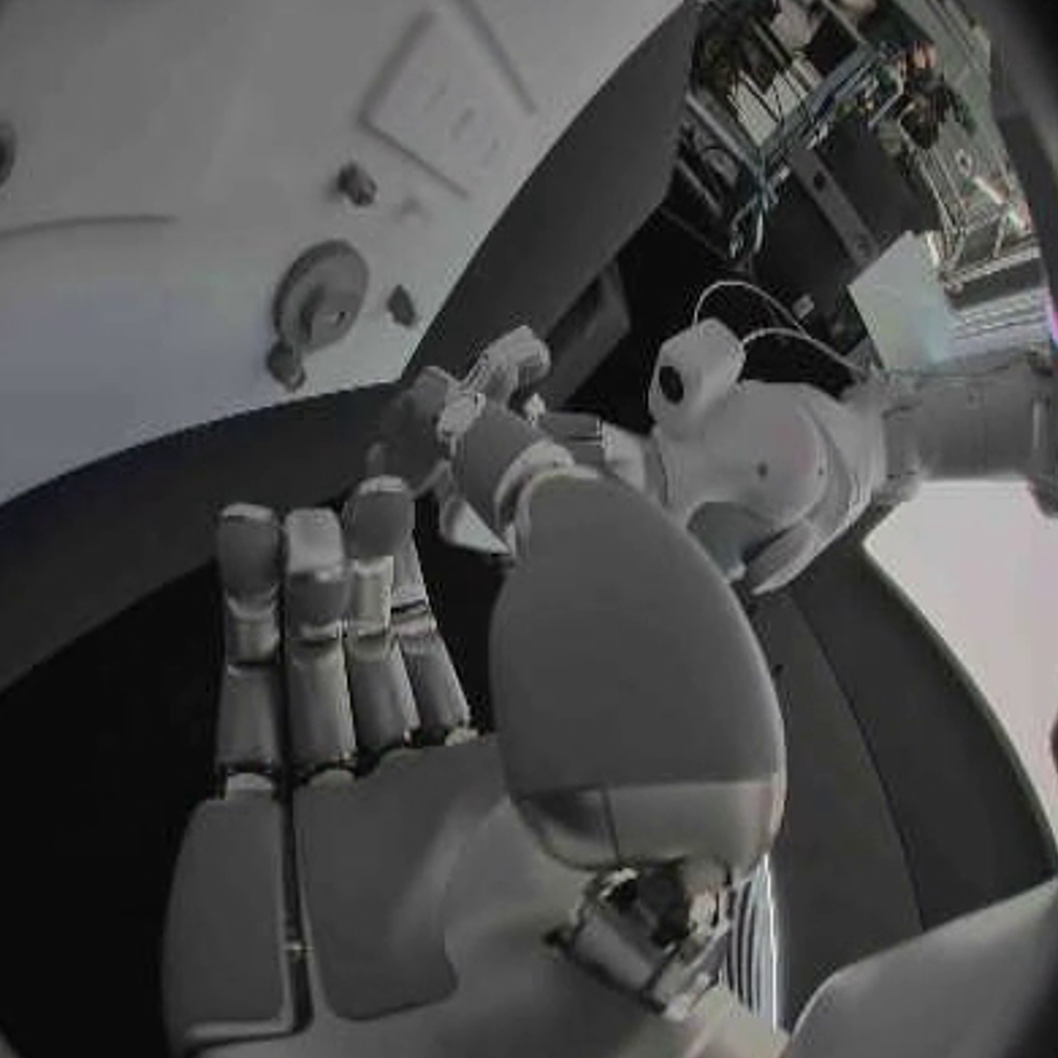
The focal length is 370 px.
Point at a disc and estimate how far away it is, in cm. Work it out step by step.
Location: (326, 291)
Edges: (295, 348), (346, 246)
Apparent size = sqrt((346 - 295)^2 + (348 - 246)^2) = 114 px
Actual size: about 5.5 cm
Distance from the camera = focal length * actual size / apparent size = 370 * 5.5 / 114 = 17.9 cm
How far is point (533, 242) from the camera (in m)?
0.357
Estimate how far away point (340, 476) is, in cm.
43.5
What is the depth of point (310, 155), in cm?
11.8
